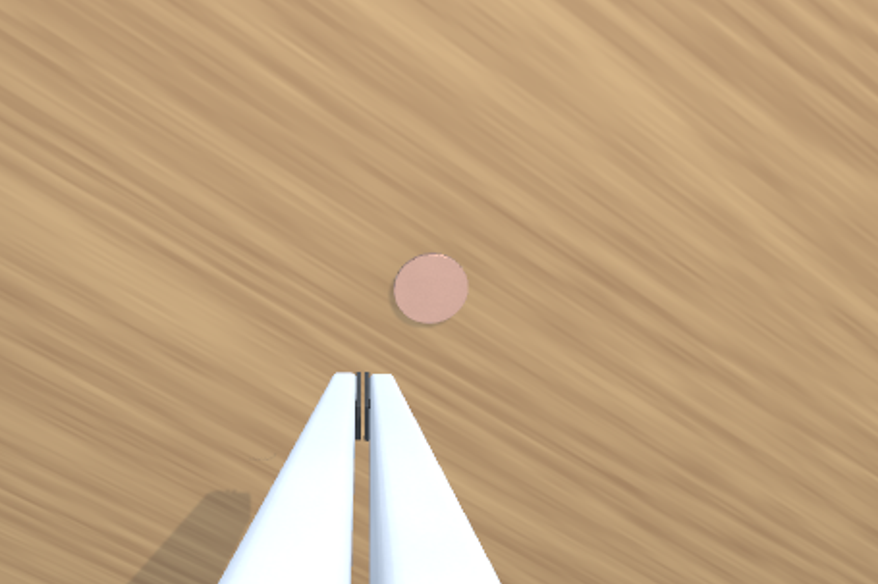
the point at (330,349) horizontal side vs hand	left
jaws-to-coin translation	right: 0.9 inches, then up: 0.3 inches, then forward: 2.1 inches
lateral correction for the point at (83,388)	left: 3.8 inches
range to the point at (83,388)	9.9 inches
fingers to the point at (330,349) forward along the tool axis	2.1 inches
